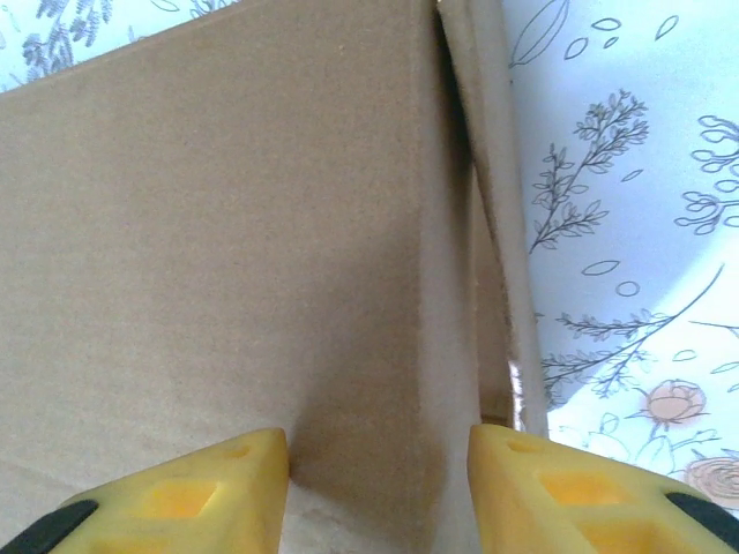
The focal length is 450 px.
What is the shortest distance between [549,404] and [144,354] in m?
0.15

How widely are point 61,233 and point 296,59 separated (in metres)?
0.10

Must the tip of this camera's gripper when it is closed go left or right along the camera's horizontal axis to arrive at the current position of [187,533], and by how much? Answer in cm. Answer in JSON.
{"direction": "left", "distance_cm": 2.5}

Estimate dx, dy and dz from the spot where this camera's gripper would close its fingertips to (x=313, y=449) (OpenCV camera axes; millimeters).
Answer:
(-14, 2, 4)

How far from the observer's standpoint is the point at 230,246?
0.11 meters

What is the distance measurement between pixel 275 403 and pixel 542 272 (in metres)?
0.10

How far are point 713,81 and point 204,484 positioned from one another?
15.0 centimetres

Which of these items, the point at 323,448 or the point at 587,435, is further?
the point at 587,435

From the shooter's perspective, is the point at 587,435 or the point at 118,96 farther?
the point at 587,435

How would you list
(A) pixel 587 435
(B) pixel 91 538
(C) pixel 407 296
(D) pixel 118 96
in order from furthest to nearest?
(A) pixel 587 435
(D) pixel 118 96
(C) pixel 407 296
(B) pixel 91 538

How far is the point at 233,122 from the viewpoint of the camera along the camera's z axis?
0.11 meters

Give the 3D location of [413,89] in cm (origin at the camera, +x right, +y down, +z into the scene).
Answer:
(0.8, -3.6, 8.7)

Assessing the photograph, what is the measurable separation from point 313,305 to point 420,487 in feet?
0.14

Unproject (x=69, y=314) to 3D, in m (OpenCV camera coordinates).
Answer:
(-0.095, 0.012, 0.140)

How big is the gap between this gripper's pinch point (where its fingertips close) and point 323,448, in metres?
0.01

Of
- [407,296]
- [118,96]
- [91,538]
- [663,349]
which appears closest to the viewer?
[91,538]

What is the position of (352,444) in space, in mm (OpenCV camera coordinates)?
(-4, 35, 92)

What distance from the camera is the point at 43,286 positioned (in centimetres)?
14.6

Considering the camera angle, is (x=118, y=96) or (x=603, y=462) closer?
(x=603, y=462)

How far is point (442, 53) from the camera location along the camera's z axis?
0.313 feet

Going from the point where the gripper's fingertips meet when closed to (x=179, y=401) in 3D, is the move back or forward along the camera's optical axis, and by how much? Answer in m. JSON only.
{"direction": "forward", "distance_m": 0.025}

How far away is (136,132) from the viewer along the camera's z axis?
12.2 centimetres

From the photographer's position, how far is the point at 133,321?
4.92 inches

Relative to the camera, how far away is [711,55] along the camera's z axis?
0.375 ft

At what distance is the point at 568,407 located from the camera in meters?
0.18

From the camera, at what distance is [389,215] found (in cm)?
8.9
